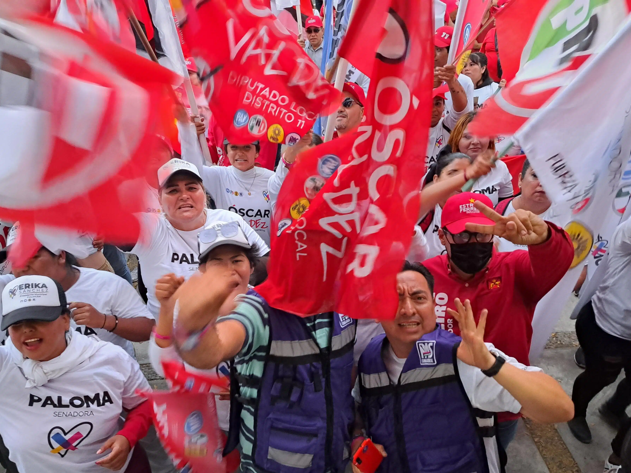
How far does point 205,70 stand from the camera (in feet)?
7.66

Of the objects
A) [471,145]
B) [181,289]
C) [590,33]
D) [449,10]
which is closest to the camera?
[181,289]

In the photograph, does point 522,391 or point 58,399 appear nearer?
point 522,391

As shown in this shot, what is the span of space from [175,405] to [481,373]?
1113 millimetres

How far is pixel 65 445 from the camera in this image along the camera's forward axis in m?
1.86

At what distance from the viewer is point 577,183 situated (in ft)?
5.24

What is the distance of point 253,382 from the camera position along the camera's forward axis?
1.51 m

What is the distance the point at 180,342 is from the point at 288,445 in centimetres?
63

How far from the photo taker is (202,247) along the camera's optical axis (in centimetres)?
203

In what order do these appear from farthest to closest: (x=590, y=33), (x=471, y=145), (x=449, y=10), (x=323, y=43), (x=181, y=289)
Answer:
(x=449, y=10) > (x=323, y=43) > (x=471, y=145) > (x=590, y=33) > (x=181, y=289)

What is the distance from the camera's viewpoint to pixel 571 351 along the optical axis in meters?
3.98

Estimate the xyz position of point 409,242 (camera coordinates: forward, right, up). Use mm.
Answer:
(1521, 317, -22)

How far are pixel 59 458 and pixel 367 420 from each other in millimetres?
1329

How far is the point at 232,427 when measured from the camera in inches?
64.4

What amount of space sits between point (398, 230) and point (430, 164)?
2506 mm

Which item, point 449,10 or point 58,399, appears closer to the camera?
point 58,399

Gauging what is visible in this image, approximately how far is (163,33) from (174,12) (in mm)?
916

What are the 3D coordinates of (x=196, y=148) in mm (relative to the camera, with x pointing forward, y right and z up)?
(3152, -854, 634)

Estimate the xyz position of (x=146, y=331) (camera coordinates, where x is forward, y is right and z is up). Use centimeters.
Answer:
(244, -94, -53)

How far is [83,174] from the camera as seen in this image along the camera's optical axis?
40.4 inches

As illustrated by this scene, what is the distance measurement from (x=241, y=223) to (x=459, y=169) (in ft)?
4.34

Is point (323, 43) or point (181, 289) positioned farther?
point (323, 43)

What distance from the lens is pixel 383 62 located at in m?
1.50
